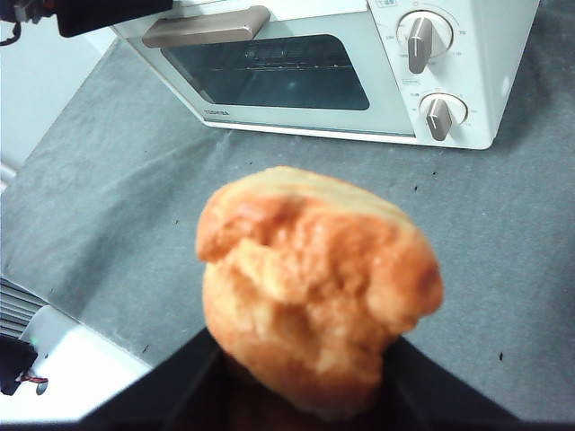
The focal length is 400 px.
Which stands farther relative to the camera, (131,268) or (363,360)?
(131,268)

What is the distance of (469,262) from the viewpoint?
13.21 inches

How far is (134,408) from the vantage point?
70mm

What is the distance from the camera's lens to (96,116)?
76.7 centimetres

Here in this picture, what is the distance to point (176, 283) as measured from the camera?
1.550 ft

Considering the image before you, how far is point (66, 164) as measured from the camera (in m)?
0.728

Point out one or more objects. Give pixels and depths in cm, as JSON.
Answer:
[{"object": "bread", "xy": [314, 283], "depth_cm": 7.6}, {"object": "tabletop", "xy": [134, 189], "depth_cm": 59.9}]

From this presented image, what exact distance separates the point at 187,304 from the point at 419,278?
1.338 feet

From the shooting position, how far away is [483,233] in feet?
1.122

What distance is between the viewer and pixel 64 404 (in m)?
0.456

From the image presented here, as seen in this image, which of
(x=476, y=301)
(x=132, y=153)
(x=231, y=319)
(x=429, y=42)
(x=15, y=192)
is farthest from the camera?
(x=15, y=192)

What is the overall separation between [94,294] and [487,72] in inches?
19.78

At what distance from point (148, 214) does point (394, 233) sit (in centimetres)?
52.5

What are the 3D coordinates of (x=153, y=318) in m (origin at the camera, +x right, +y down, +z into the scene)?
(-0.160, 0.118, 0.461)

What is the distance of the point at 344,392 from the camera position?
0.076m

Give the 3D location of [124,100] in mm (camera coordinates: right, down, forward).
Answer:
(-313, -211, 749)

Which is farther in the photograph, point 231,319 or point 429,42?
point 429,42
